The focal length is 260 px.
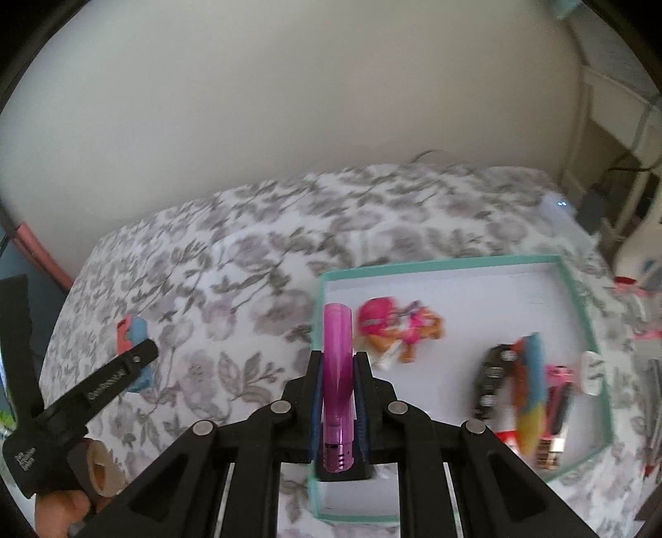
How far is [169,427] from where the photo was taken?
0.22 metres

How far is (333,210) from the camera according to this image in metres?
0.36

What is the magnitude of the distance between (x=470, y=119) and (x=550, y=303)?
35.2 centimetres

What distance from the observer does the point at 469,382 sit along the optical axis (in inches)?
7.88

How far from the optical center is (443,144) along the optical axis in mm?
393

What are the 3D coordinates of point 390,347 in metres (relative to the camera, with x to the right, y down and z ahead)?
(0.044, 0.044, 0.199)

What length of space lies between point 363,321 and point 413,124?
38.8 cm

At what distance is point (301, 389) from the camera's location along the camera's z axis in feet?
0.30

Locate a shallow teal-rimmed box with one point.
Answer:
[576,299]

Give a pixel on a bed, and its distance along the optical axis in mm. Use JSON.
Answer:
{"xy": [232, 265], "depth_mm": 331}

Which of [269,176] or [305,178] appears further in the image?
[269,176]

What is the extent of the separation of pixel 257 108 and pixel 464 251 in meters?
0.42

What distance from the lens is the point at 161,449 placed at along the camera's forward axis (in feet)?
0.68

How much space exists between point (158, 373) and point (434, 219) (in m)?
0.43

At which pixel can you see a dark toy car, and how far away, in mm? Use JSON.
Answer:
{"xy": [492, 381], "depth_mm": 169}

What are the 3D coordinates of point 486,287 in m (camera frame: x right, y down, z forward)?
(0.167, -0.005, 0.247)

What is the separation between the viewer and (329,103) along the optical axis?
1.162 ft

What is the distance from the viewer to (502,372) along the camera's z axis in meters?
0.17

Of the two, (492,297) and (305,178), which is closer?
(492,297)

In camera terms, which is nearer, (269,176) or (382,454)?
(382,454)

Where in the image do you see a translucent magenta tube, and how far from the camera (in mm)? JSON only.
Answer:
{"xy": [339, 352], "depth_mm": 113}
